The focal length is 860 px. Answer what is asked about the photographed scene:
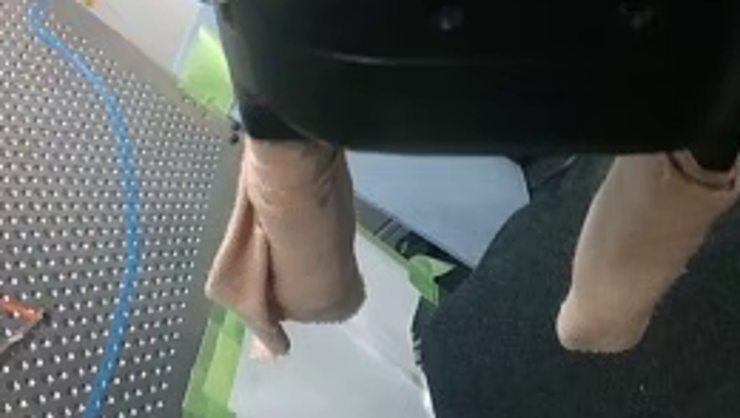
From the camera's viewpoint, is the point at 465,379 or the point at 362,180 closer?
the point at 465,379

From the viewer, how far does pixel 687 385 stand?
83.8 cm

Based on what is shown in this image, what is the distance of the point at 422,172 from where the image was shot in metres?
1.313

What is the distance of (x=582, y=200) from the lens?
3.345ft

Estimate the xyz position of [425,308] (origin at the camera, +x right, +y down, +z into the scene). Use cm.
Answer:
(7.6, 13.7, 118.3)

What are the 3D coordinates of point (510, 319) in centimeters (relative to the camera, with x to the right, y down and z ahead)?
(17.0, 13.4, 103.2)

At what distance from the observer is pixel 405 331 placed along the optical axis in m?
1.110

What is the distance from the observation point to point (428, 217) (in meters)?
1.234

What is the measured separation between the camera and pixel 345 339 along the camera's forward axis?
973mm

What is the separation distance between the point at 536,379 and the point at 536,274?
126 mm

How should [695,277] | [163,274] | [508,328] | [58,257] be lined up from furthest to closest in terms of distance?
[508,328]
[695,277]
[163,274]
[58,257]

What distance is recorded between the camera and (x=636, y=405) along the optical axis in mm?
867

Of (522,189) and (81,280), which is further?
(522,189)

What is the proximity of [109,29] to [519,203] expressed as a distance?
738 millimetres

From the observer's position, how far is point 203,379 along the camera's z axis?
2.461 ft

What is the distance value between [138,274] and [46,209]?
9.3 centimetres

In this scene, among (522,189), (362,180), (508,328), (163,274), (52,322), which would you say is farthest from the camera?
(522,189)

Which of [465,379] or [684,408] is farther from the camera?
[465,379]

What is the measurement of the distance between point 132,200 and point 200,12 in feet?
1.350

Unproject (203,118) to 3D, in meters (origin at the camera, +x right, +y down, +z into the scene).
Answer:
(-0.198, -0.108, 1.049)

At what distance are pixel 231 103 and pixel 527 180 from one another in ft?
2.149

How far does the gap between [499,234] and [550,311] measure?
0.135m

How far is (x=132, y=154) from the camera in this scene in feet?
2.933
